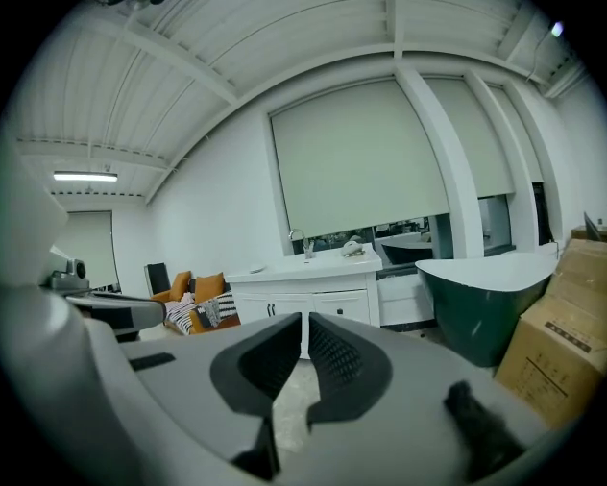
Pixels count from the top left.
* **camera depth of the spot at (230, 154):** 5.2ft
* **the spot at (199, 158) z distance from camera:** 6.1ft
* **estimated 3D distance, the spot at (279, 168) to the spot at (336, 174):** 2.2ft
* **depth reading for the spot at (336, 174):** 4.3ft
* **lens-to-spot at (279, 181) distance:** 5.0ft
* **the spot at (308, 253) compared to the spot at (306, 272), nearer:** The spot at (306, 272)
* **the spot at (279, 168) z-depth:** 5.1ft
